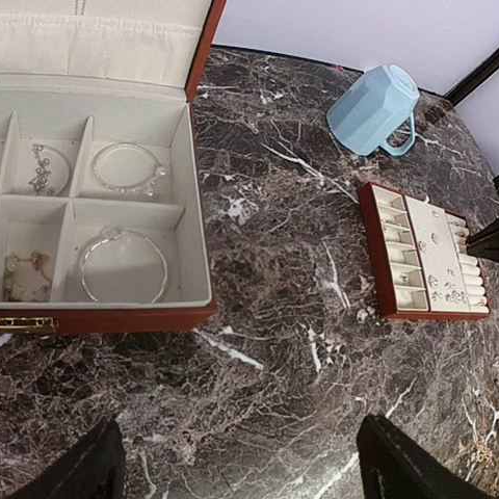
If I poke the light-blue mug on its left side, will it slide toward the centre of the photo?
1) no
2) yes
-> 1) no
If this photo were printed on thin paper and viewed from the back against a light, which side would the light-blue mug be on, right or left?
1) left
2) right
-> 1) left
